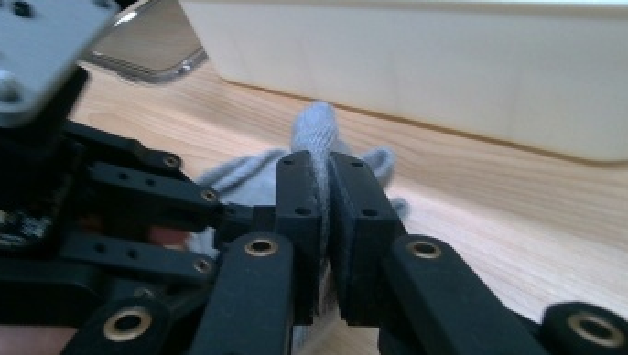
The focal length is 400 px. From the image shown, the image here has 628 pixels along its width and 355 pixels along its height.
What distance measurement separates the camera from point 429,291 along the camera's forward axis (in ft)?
0.203

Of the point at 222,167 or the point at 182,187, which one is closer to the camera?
the point at 182,187

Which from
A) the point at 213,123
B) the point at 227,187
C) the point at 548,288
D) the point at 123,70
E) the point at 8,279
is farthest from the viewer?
the point at 123,70

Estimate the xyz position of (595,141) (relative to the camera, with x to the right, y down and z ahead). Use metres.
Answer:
(0.118, -0.015, 0.174)

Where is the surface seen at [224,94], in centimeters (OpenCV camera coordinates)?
(-6.9, -6.4, 29.8)

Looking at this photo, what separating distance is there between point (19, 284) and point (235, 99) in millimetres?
209

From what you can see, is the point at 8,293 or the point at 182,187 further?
the point at 182,187

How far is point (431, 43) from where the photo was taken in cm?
17.9

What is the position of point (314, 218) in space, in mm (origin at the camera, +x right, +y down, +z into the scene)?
(0, 8, 75)

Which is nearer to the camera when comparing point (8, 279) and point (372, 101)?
point (8, 279)

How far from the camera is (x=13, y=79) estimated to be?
88 millimetres

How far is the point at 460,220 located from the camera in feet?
0.593

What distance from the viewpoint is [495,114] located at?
7.48 inches

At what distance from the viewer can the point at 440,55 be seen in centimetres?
18.1

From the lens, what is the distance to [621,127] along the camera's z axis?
163mm

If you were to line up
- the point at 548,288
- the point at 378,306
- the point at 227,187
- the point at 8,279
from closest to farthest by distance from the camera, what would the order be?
the point at 378,306 → the point at 8,279 → the point at 548,288 → the point at 227,187

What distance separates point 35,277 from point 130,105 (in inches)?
9.78

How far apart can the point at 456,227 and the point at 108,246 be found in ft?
0.457

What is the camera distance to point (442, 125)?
0.213 m

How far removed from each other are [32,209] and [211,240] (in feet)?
0.273

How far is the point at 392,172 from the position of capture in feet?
0.669

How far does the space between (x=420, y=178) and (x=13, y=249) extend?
6.63 inches
